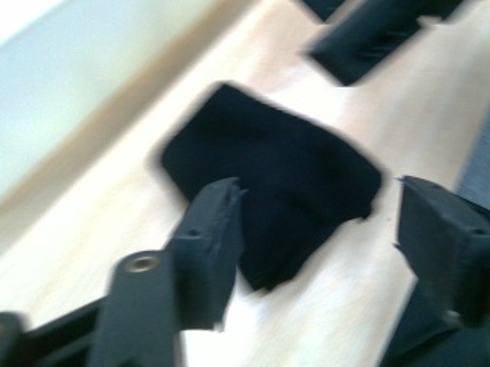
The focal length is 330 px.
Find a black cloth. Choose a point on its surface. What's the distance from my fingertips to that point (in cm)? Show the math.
Where the fingertips would meet: at (314, 205), depth ≈ 11.4 cm
Black cloth: at (310, 179), depth ≈ 19.2 cm
Forward = object depth - fingertip depth = 19.2 - 11.4 = 7.8 cm
Right of the fingertips ≈ 0.4 cm
Down from the fingertips ≈ -1.0 cm
Total distance = sqrt(forward^2 + right^2 + down^2) = sqrt(7.8^2 + 0.4^2 + (-1.0)^2) = 7.9 cm
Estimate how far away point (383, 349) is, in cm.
16.7
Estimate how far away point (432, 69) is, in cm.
24.0
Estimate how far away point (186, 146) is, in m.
0.197
